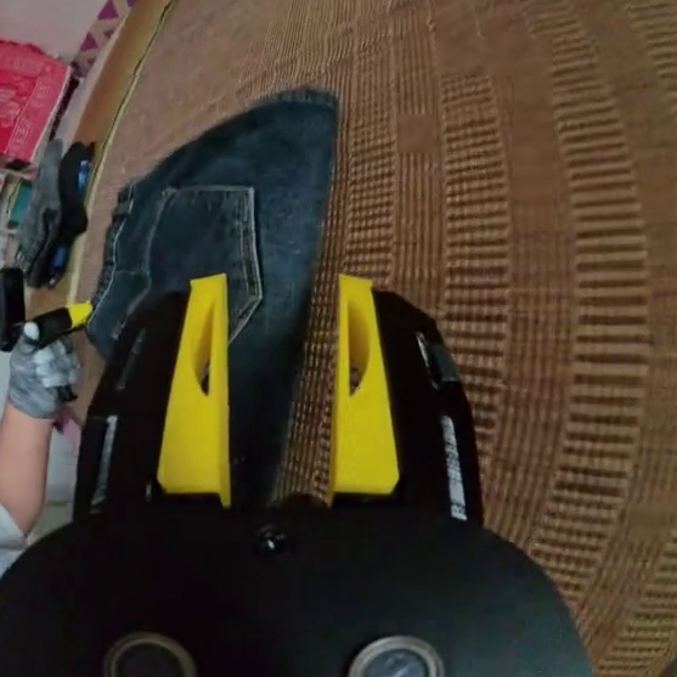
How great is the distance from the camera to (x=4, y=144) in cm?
175.8

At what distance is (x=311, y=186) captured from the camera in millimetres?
281

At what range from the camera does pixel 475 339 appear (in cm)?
21.0

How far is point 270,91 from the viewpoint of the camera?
345mm

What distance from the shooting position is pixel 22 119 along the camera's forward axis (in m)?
1.79

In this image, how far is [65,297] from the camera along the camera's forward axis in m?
0.79

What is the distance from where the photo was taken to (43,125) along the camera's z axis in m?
1.96

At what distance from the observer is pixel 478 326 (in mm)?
210
